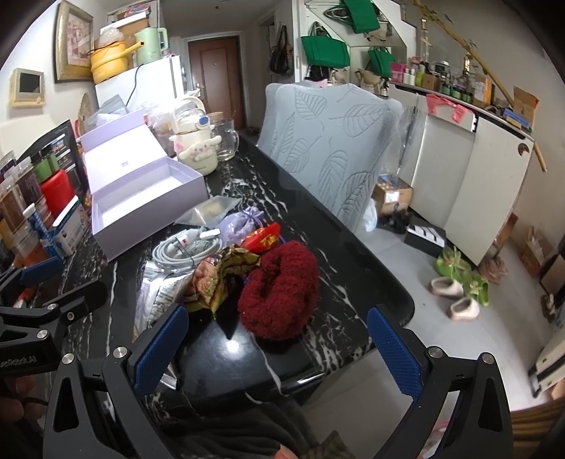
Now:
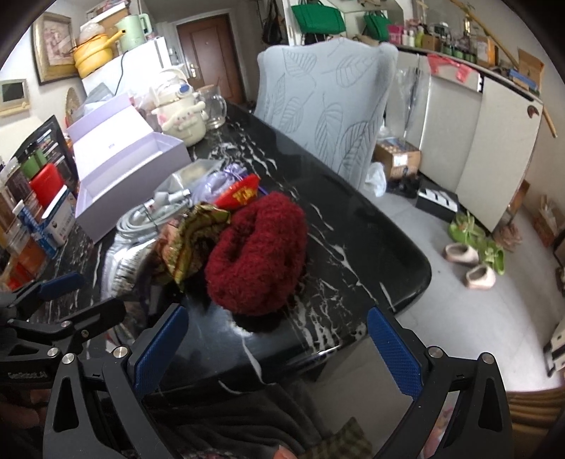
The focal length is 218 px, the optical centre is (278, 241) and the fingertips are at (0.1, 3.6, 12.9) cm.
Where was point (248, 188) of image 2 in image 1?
[272, 235]
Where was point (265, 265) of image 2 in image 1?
[291, 302]
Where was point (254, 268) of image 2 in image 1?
[283, 304]
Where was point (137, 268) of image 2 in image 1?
[174, 296]
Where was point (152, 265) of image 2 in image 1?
[185, 294]
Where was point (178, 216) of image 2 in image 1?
[213, 254]
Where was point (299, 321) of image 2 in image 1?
[311, 345]
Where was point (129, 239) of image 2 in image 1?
[163, 269]
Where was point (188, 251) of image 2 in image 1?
[222, 285]
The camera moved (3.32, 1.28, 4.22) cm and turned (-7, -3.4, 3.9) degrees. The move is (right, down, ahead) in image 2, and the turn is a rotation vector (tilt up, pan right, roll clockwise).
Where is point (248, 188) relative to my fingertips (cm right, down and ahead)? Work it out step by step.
Match in image 1: (272, 235)
Lens distortion: small
With the camera's turn undone = (272, 235) rotated by (7, 3.4, -3.9) degrees = (284, 208)
Disparity in x = 284 - 248 = 36 px
Pixels from centre = 284 - 278 = 6 px
Depth = (focal length * move right - pixels from centre * move ahead) / disparity = (218 * 3.32 - 6 * 4.22) / 36 = (723.76 - 25.32) / 36 = 698.44 / 36 = 19.4 cm
Right of the camera = (x - centre x) * depth / focal length = (248 - 278) * 19.4 / 218 = -2.7 cm
Down from the camera = (y - centre y) * depth / focal length = (188 - 241) * 19.4 / 218 = -4.7 cm
Offset = (right, down, depth) - fingertips = (-2.7, -4.7, 19.4) - (0.1, 3.6, 12.9) = (-2.8, -8.3, 6.5) cm
Between the fingers? no
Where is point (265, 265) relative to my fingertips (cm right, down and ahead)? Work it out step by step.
Match in image 1: (291, 302)
Lens distortion: small
With the camera's turn undone = (291, 302) rotated by (7, 3.4, -3.9) degrees = (307, 273)
Disparity in x = 307 - 265 = 42 px
Pixels from centre = 307 - 278 = 29 px
Depth = (focal length * move right - pixels from centre * move ahead) / disparity = (218 * 3.32 - 29 * 4.22) / 42 = (723.76 - 122.38) / 42 = 601.38 / 42 = 14.3 cm
Right of the camera = (x - centre x) * depth / focal length = (265 - 278) * 14.3 / 218 = -0.9 cm
Down from the camera = (y - centre y) * depth / focal length = (265 - 241) * 14.3 / 218 = 1.6 cm
Offset = (right, down, depth) - fingertips = (-0.9, 1.6, 14.3) - (0.1, 3.6, 12.9) = (-1.0, -2.0, 1.4) cm
Between the fingers? no
